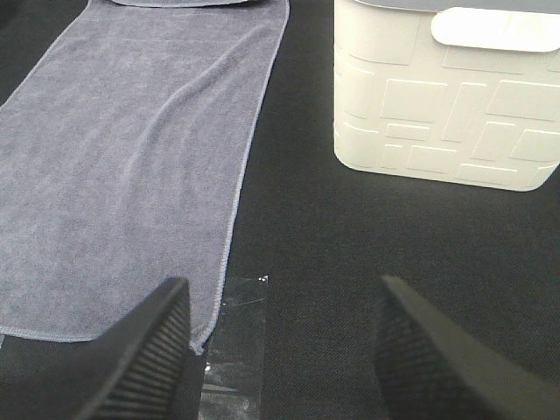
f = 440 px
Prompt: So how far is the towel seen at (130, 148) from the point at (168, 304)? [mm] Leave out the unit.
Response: 405

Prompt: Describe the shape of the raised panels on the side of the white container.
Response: roughly rectangular

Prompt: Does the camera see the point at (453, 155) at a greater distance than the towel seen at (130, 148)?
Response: No.

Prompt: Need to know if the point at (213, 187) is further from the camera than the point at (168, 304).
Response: Yes.

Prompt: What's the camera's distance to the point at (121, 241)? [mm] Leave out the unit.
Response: 399

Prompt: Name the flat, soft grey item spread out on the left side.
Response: a grey towel or cloth

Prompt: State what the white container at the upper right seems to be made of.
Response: It seems to be made of molded plastic.

